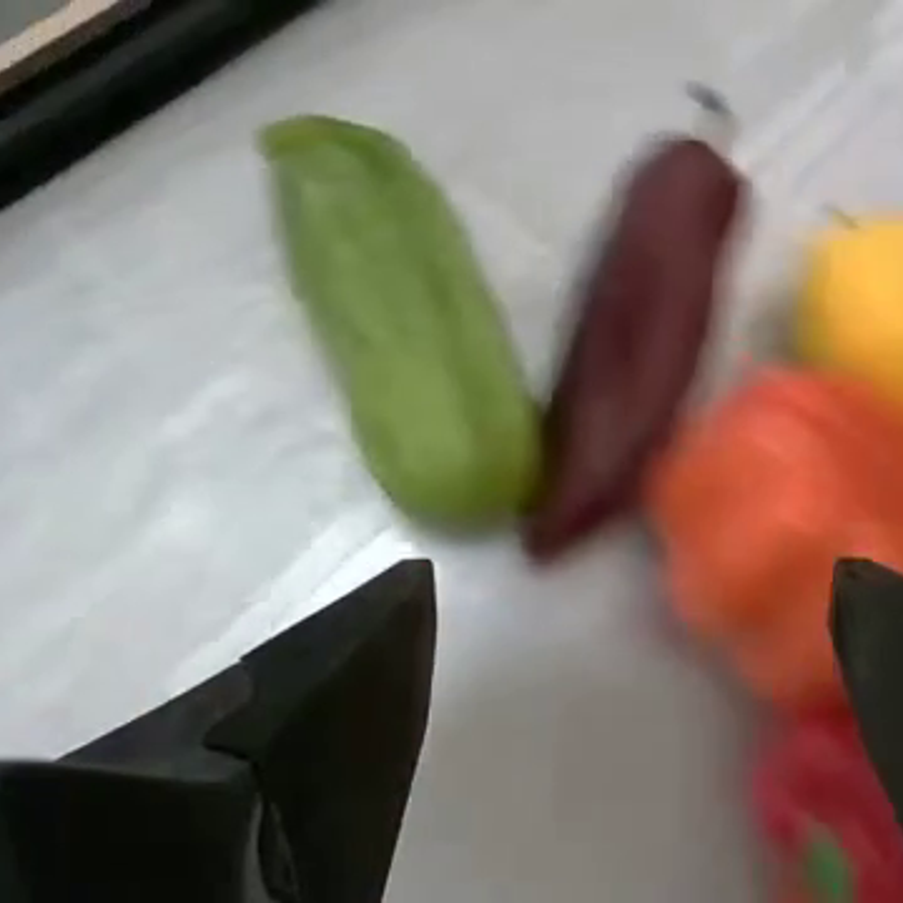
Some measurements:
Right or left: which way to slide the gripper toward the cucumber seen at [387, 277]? left
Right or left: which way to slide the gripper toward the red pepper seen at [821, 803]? right
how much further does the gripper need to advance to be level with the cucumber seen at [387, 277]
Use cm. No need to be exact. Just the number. 11
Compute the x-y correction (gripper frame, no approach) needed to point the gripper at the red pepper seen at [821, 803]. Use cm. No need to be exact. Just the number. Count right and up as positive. [5, -8]
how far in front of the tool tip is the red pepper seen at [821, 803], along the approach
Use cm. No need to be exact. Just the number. 5
